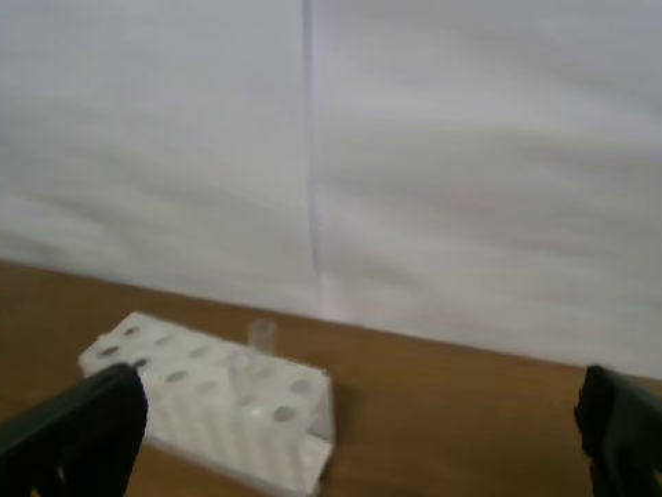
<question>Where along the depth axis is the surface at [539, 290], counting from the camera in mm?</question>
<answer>approximately 395 mm</answer>
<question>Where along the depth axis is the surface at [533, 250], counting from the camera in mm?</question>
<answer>approximately 376 mm</answer>
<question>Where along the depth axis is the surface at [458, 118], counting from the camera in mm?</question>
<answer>approximately 340 mm</answer>
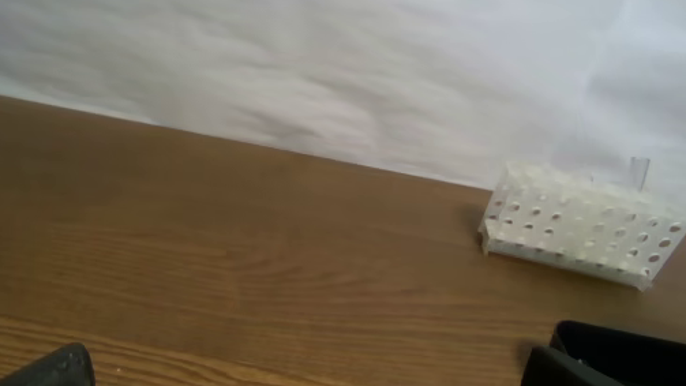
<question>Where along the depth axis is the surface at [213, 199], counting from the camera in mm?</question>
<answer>approximately 484 mm</answer>
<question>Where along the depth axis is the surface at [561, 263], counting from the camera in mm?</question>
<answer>approximately 498 mm</answer>
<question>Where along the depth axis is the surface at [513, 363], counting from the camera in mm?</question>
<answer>approximately 361 mm</answer>
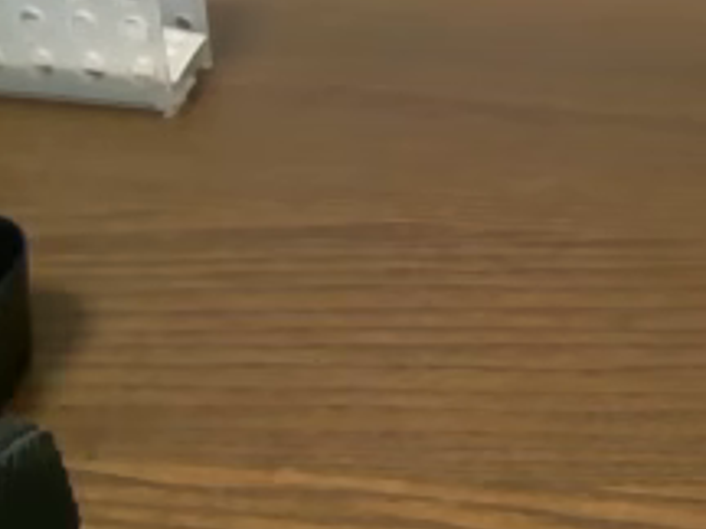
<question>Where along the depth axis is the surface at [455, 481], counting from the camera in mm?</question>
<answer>approximately 319 mm</answer>
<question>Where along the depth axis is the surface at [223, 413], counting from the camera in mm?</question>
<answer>approximately 348 mm</answer>
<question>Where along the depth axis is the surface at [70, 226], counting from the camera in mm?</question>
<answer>approximately 431 mm</answer>
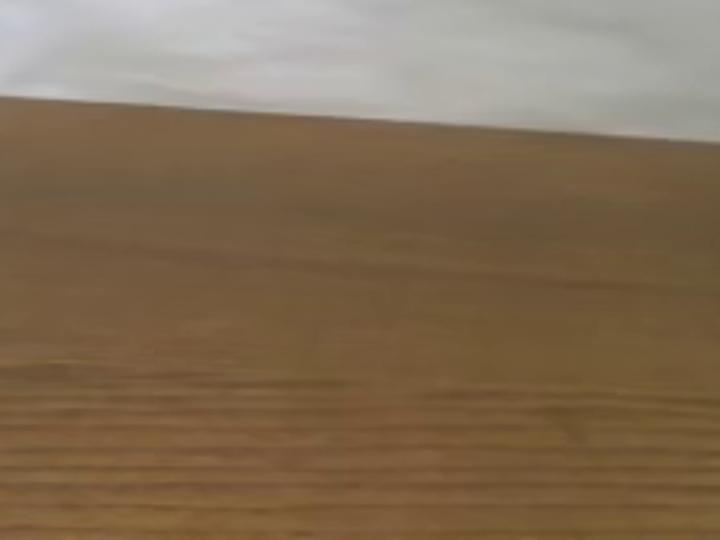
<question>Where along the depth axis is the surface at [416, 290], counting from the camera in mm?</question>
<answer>approximately 485 mm</answer>
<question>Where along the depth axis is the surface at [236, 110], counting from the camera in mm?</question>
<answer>approximately 635 mm</answer>
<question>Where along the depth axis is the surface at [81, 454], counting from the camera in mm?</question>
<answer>approximately 361 mm</answer>
